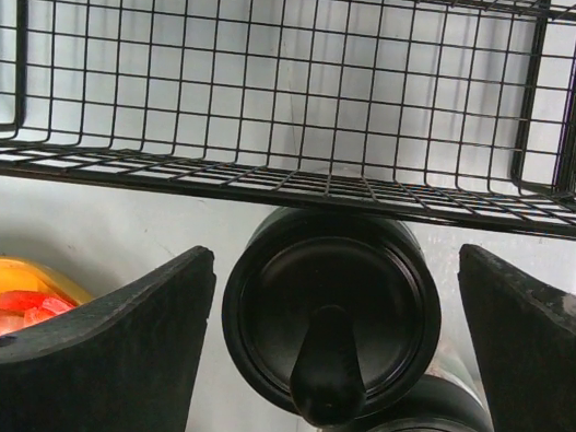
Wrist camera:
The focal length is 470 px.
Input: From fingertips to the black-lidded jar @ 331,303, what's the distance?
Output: 2.7 centimetres
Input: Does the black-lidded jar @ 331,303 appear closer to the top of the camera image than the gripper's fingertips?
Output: no
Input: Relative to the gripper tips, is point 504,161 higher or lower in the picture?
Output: higher
